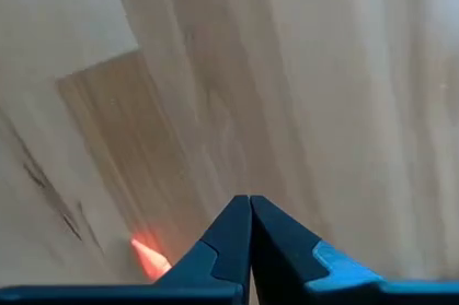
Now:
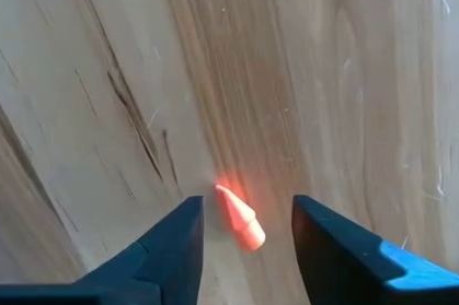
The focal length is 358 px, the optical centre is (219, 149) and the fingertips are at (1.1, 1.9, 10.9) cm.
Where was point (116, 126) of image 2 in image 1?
[36, 204]
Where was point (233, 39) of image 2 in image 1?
[125, 122]
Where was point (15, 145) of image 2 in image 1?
out of view
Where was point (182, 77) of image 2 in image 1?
[87, 157]
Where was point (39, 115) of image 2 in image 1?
out of view
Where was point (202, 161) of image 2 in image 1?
[116, 222]
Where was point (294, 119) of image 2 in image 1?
[189, 179]
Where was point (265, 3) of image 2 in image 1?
[147, 92]
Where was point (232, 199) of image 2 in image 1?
[143, 250]
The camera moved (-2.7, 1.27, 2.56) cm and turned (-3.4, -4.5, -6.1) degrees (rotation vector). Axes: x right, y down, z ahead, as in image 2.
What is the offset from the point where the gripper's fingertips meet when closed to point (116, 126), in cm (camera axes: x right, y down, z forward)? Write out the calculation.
Same point in image 1: (36, 204)
Lens distortion: small
Corrected for the turn = (36, 204) rotated by (3.4, 4.5, 6.1) degrees = (68, 163)
Parallax in x = 68 - 116 = -48 px
Pixels from centre = 68 - 219 = -151 px
Depth = (focal length · move right - pixels from centre · move ahead) / parallax = (358 · (-2.7) - (-151) · 2.56) / (-48) = (-966.6 - (-386.56)) / (-48) = -580.04 / (-48) = 12.1 cm
Right of the camera = (x - centre x) · depth / focal length = (116 - 219) · 12.1 / 358 = -3.5 cm
Down from the camera = (y - centre y) · depth / focal length = (126 - 149) · 12.1 / 358 = -0.8 cm
Offset = (right, down, depth) - fingertips = (-3.5, -0.8, 12.1) - (1.1, 1.9, 10.9) = (-4.6, -2.7, 1.2) cm
Is that point where the fingertips would close? no
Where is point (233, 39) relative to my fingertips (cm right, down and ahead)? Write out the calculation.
Same point in image 1: (125, 122)
Lens distortion: small
Corrected for the turn = (125, 122) rotated by (3.4, 4.5, 6.1) degrees = (158, 93)
Parallax in x = 158 - 233 = -75 px
Pixels from centre = 158 - 219 = -61 px
Depth = (focal length · move right - pixels from centre · move ahead) / parallax = (358 · (-2.7) - (-61) · 2.56) / (-75) = (-966.6 - (-156.16)) / (-75) = -810.44 / (-75) = 10.8 cm
Right of the camera = (x - centre x) · depth / focal length = (233 - 219) · 10.8 / 358 = 0.4 cm
Down from the camera = (y - centre y) · depth / focal length = (39 - 149) · 10.8 / 358 = -3.3 cm
Offset = (right, down, depth) - fingertips = (0.4, -3.3, 10.8) - (1.1, 1.9, 10.9) = (-0.7, -5.2, -0.1) cm
Is that point where the fingertips would close? no
